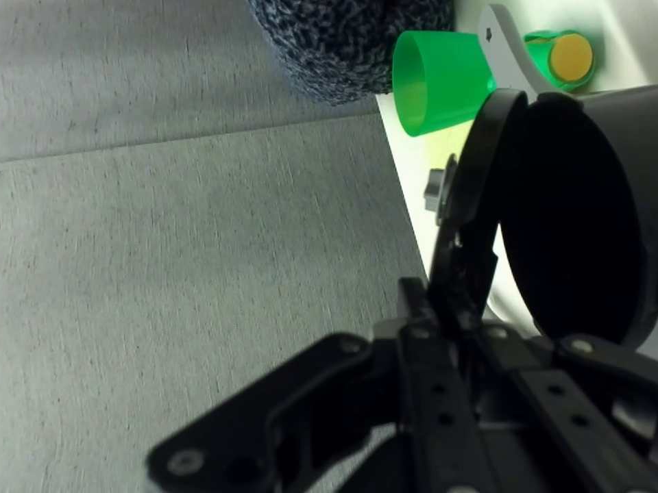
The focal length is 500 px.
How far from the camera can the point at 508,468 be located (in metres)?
0.085

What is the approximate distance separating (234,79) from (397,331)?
1.055m

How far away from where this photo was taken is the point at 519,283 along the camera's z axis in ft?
0.877

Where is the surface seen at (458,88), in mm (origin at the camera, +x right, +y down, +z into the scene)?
(93, -113, 359)

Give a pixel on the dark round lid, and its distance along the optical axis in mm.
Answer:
(479, 174), 151 mm

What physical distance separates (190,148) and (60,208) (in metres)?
0.271

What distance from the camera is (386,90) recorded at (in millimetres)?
476

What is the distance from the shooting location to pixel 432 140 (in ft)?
1.793

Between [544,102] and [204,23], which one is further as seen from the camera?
[204,23]

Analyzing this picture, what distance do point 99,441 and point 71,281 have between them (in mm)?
287

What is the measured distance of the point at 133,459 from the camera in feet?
2.705

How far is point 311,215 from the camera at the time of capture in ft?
3.210

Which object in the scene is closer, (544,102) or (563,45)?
(544,102)

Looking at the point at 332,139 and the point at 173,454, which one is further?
the point at 332,139

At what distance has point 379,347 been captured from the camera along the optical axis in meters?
0.130

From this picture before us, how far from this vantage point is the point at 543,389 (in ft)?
0.317

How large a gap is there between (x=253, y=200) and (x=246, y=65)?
32.6cm

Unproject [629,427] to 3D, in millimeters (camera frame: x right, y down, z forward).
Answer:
(67, 40, 111)
